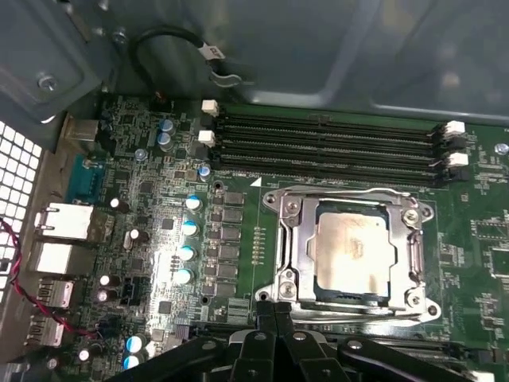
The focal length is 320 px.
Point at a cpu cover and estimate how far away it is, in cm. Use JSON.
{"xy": [296, 247], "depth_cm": 17.6}
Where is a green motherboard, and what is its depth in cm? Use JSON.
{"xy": [159, 239], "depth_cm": 18.1}
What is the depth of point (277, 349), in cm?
11.8
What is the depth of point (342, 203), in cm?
18.5
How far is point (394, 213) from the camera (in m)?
0.182
